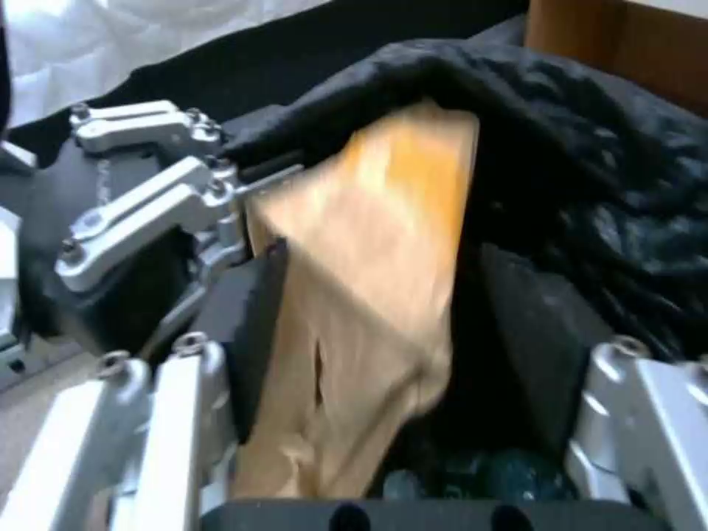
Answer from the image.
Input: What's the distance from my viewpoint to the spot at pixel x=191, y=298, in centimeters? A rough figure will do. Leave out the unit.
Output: 14
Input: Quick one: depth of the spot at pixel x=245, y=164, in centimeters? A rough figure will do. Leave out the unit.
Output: 16
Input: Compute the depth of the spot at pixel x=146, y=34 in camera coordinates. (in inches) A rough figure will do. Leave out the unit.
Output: 18
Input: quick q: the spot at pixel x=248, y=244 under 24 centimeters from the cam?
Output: yes
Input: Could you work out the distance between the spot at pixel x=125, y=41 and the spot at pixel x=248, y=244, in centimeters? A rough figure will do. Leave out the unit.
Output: 45
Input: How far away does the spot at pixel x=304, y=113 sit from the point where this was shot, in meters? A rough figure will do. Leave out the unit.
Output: 0.15
